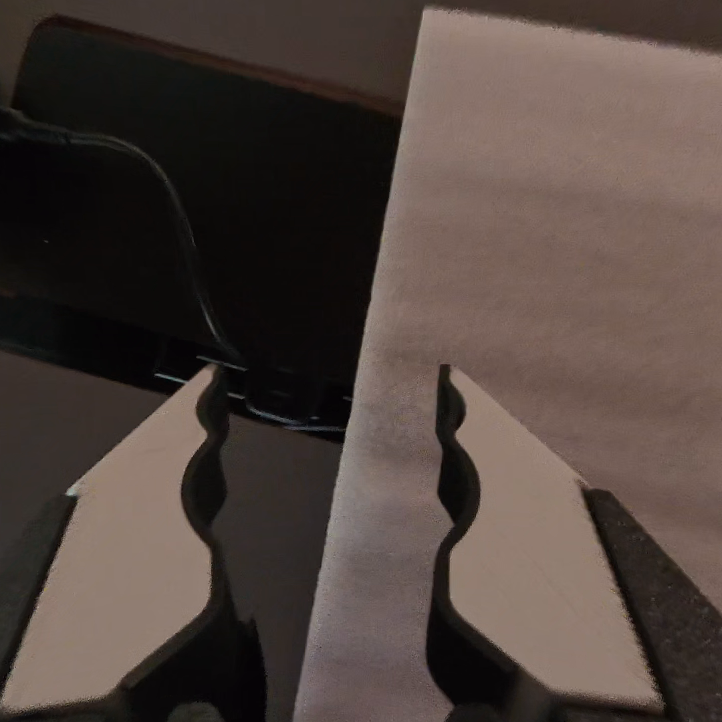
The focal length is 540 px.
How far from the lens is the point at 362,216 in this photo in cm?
18.7

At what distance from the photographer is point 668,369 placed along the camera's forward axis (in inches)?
7.15

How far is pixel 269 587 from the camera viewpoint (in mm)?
166

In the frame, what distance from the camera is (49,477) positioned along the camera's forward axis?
170mm

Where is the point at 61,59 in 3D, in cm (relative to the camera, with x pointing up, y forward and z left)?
(10.0, 19.3, 10.3)

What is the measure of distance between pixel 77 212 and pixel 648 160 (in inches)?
7.54

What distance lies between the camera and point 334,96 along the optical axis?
194 millimetres

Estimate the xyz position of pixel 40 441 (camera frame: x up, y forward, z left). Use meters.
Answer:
(-0.028, 0.172, 0.107)

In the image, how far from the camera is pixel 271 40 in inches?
7.74

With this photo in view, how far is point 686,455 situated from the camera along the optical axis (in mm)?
177

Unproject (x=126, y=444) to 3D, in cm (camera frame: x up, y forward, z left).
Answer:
(-1.7, 9.9, 4.5)

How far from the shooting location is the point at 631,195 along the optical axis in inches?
7.50

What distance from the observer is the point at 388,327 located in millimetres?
180
